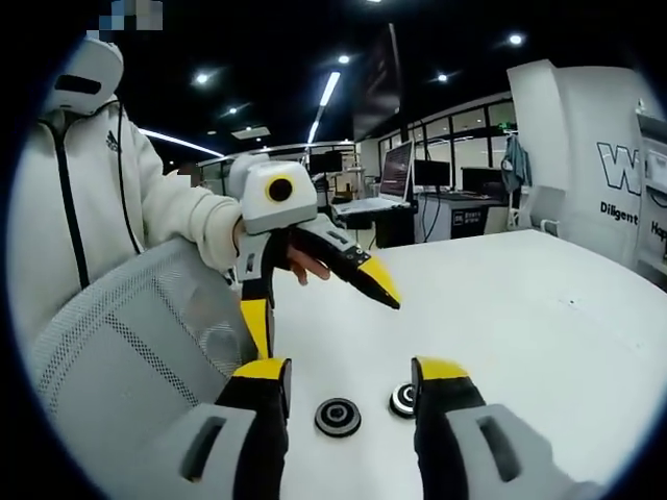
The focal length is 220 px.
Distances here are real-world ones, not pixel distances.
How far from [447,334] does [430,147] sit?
4.931 m

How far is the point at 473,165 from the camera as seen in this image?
3170 millimetres

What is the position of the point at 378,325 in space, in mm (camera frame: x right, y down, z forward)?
(54, 107, 325)

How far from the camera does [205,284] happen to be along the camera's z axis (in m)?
0.274

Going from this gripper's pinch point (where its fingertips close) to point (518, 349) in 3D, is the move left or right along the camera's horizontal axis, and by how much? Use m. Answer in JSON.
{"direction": "right", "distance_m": 0.241}

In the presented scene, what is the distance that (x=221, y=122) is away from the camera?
11.139 ft

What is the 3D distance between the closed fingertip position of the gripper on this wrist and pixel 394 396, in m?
0.107

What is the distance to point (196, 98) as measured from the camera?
2.183 m

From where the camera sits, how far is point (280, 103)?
3.292m

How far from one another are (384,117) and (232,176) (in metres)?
0.624

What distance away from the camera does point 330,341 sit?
0.300 m

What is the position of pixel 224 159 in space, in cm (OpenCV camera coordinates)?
(-295.2, -238.1, 451.9)

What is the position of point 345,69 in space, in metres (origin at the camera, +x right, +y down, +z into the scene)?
(0.021, -2.557, 2.219)

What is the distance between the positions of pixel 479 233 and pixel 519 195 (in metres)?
0.685

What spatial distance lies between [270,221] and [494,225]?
2525 millimetres

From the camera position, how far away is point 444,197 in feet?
6.672

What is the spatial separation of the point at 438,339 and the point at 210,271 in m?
0.350

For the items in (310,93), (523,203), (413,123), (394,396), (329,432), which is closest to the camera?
(329,432)

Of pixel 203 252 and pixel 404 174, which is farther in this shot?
pixel 404 174

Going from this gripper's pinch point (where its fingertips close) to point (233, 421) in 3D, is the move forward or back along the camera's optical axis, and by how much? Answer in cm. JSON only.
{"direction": "back", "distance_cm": 7.7}

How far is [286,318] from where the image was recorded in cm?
36.0

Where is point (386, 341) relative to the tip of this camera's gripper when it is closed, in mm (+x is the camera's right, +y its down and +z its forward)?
(55, 58, 165)

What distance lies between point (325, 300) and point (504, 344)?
31.7 centimetres

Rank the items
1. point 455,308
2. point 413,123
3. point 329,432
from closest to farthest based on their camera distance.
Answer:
1. point 329,432
2. point 455,308
3. point 413,123

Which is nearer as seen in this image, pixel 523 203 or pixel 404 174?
pixel 404 174

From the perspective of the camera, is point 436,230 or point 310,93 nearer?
point 436,230

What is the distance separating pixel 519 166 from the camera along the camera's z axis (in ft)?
5.189
